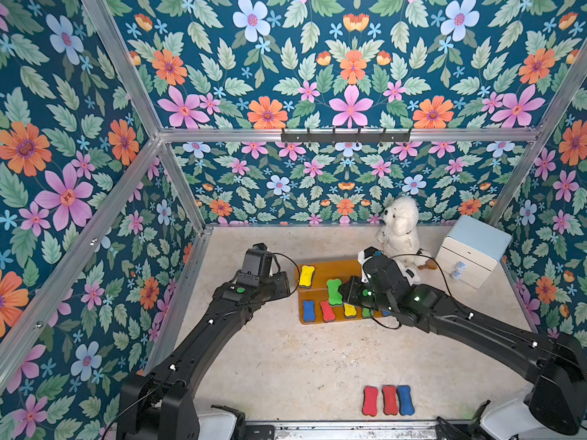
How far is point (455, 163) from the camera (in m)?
1.057
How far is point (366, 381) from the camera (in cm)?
85.1
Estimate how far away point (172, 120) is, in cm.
93.2
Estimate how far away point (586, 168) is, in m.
0.810
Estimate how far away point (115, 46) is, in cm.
75.9
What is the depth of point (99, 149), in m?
0.748
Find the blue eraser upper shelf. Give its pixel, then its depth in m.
(406, 406), 0.788 m
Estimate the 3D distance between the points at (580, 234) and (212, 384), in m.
1.097
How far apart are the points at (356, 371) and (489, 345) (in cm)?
46.1
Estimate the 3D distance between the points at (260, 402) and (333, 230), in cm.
66.6
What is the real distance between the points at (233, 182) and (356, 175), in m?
0.450
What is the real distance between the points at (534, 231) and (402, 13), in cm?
76.7
